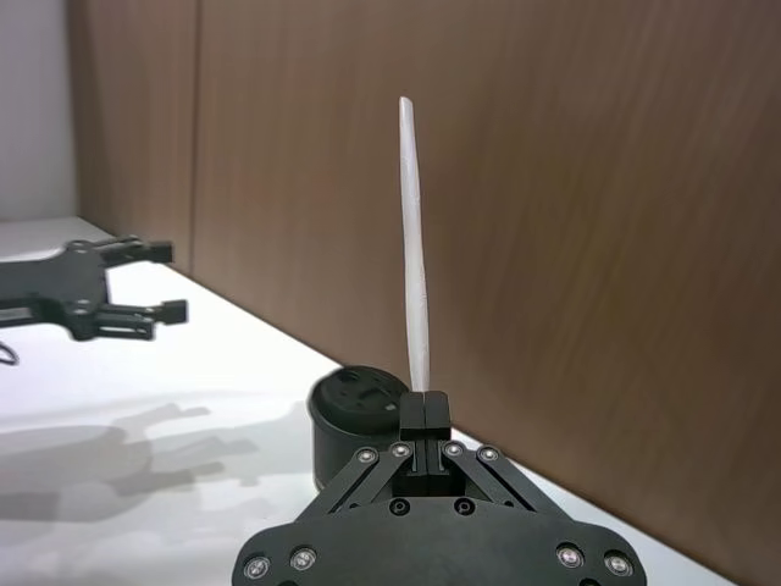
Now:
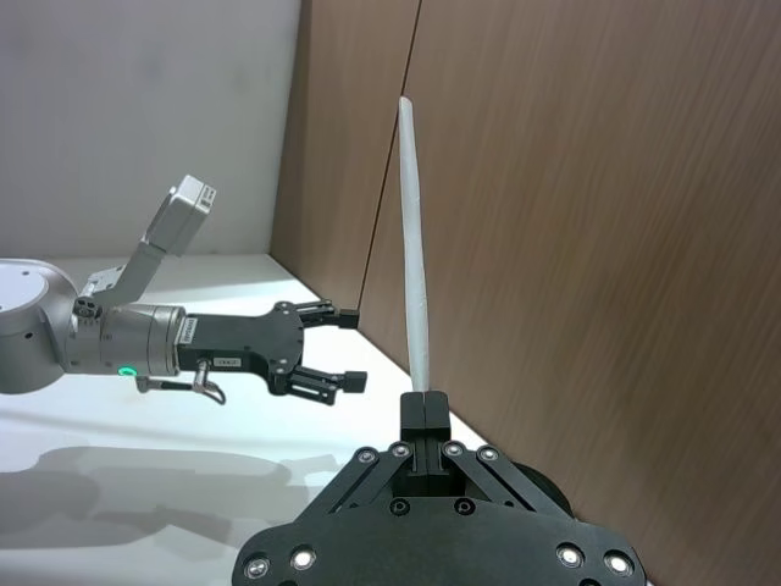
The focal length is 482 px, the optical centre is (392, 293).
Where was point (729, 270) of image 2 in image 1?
[521, 156]
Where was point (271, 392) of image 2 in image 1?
[75, 339]
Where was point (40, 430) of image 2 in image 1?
out of view
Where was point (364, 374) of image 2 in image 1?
[183, 302]
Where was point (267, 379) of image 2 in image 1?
[68, 325]
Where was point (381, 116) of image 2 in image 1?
[180, 39]
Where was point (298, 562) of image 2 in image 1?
on the gripper
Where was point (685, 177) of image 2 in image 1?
[477, 72]
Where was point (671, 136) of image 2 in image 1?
[461, 33]
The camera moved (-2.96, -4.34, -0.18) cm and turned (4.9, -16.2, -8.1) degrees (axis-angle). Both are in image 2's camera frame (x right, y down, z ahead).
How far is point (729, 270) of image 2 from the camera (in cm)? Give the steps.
Same point in image 1: (521, 156)
Lens distortion: small
Corrected for the turn = (521, 156) rotated by (-4.9, 16.2, 8.1) degrees = (697, 217)
Disparity in y = 217 - 270 = -53 px
Pixels from centre = 217 - 293 = -76 px
Depth = (focal length * move down - pixels from centre * move ahead) / disparity = (482 * (-4.34) - (-76) * (-0.18)) / (-53) = (-2091.88 - 13.68) / (-53) = -2105.56 / (-53) = 39.7 cm
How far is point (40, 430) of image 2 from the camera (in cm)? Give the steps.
Same point in image 1: out of view, so can't triangulate
Depth ≈ 49.6 cm
